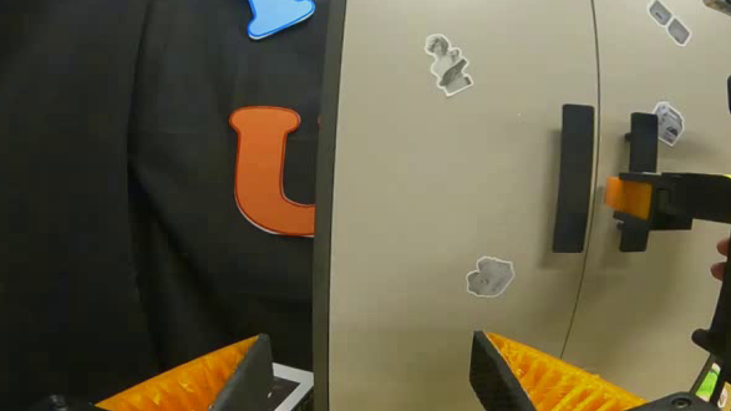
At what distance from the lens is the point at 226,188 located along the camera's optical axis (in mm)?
766

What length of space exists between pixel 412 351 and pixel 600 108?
30.8cm

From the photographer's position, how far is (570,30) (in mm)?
295

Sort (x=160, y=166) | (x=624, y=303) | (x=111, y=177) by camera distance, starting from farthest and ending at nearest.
(x=160, y=166) > (x=111, y=177) > (x=624, y=303)

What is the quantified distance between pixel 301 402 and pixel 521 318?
0.33 metres

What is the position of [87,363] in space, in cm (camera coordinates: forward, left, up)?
(58.7, 54.5, -36.7)

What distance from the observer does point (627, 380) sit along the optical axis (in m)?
0.33

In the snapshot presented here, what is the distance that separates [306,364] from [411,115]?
0.71 m

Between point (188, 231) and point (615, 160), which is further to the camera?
point (188, 231)

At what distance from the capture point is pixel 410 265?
0.34 meters

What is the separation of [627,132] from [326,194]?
280 millimetres

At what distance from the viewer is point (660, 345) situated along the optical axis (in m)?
0.32

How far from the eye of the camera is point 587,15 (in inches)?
11.43

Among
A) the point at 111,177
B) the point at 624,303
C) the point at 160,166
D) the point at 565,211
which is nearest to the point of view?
the point at 565,211

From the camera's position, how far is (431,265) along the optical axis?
340 mm

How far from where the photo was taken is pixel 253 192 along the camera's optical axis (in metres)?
0.77

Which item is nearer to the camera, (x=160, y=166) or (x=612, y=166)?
(x=612, y=166)

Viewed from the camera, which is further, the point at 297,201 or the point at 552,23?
the point at 297,201

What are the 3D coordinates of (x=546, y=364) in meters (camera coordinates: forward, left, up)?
(0.115, -0.060, -0.063)

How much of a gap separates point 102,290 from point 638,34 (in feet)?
3.07

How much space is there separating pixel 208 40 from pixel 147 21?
16.2cm

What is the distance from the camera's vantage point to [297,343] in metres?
0.80

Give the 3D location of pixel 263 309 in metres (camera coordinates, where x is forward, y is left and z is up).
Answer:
(0.795, 0.215, -0.251)
